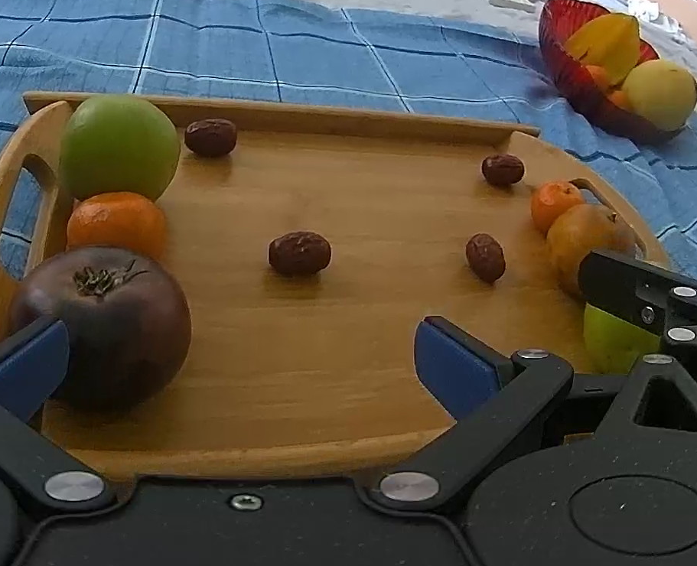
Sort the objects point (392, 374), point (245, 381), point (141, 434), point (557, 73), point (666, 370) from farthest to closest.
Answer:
1. point (557, 73)
2. point (392, 374)
3. point (245, 381)
4. point (141, 434)
5. point (666, 370)

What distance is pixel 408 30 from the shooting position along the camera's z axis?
23.84 inches

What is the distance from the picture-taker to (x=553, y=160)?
0.395 meters

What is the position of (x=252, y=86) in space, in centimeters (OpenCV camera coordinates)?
(-7.4, -15.4, 42.5)

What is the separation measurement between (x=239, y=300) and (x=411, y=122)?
0.686ft

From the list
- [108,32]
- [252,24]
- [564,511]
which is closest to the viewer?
[564,511]

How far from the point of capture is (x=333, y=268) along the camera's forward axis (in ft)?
0.938

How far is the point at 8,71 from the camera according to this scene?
0.345m

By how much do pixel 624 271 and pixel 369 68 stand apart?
399 mm

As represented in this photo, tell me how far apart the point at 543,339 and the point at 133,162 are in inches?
8.68

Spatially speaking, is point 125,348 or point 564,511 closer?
point 564,511

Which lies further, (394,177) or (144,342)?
(394,177)

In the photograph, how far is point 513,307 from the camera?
297mm

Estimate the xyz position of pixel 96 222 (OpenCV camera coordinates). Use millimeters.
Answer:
(-101, -23, 214)

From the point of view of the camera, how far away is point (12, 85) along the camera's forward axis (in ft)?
1.114

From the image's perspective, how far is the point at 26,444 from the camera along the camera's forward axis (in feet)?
0.216

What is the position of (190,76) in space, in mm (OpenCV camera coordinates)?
(-121, -160, 413)

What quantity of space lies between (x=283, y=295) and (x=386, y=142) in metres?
0.173

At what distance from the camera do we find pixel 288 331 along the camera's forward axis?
0.818ft

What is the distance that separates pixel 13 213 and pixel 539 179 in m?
0.342

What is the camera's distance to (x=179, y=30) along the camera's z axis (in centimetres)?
46.6

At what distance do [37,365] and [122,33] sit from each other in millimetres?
417

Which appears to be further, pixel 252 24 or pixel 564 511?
pixel 252 24
